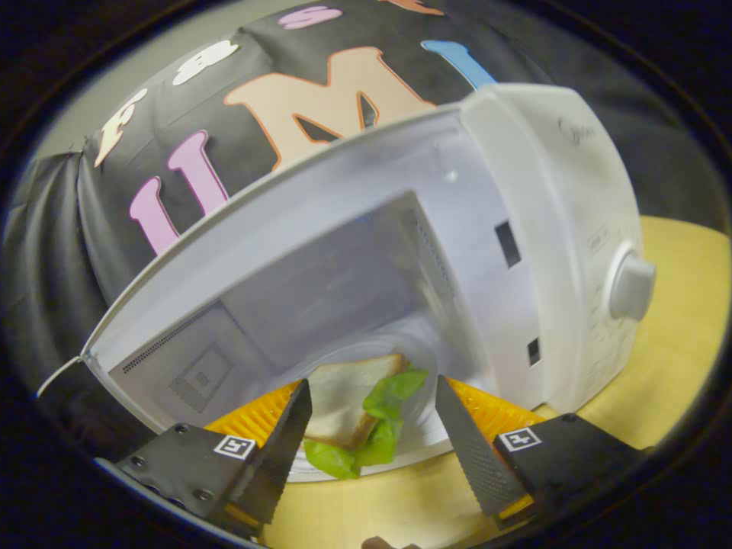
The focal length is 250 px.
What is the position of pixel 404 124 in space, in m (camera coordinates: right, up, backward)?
(0.015, 0.067, -0.080)

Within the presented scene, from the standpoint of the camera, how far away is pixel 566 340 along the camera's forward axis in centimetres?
9.8

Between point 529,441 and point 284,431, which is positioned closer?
point 529,441

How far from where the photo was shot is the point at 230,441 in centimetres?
6.1

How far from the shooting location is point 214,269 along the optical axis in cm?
8.9

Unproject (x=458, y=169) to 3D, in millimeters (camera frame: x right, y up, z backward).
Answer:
(36, 47, -84)

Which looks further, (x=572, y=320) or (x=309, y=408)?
(x=309, y=408)

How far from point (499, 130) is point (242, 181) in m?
0.438

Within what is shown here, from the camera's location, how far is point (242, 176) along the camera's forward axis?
38.1 centimetres

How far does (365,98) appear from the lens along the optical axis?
0.360 metres

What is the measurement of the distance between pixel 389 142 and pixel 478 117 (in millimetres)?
41

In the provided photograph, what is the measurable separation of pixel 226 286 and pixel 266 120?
0.446 metres

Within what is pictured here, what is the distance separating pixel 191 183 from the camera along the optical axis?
14.70 inches

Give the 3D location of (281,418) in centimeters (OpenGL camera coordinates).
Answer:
(-3.9, -7.4, -9.0)

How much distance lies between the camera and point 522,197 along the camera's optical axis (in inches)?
3.23

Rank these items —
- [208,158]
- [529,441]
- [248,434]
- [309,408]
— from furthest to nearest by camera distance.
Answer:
[208,158] → [309,408] → [248,434] → [529,441]

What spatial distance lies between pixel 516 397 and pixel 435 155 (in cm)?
16.7

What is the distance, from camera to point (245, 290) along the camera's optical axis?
0.357 m

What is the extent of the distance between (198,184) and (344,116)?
1.040 feet

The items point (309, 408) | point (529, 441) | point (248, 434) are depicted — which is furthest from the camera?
point (309, 408)

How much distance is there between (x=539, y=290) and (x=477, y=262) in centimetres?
3.8

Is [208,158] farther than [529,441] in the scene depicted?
Yes

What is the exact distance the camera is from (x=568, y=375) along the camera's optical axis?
0.339 ft
